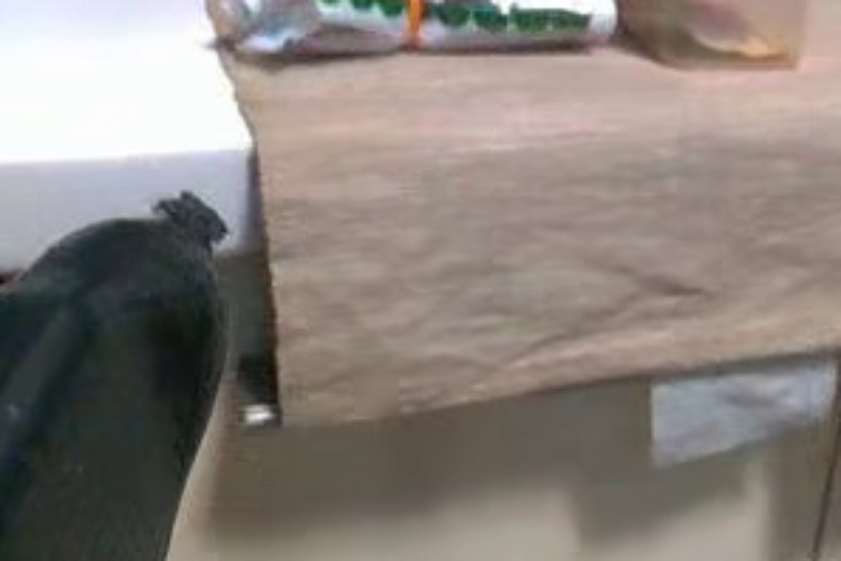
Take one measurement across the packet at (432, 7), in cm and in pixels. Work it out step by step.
True size ≈ 14.4 cm
Edges: (219, 13), (612, 3)
Apparent size = √((612 - 219)² + (13 - 3)²) = 393 px
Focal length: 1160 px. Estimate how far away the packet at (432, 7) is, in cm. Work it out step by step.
Depth = focal length × true size / apparent size = 1160 × 14.4 / 393 = 42.5 cm
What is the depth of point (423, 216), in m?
0.357
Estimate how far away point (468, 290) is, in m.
0.368
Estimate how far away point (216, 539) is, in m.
0.415
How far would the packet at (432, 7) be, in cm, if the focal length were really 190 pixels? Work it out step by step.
Depth = focal length × true size / apparent size = 190 × 14.4 / 393 = 7.0 cm
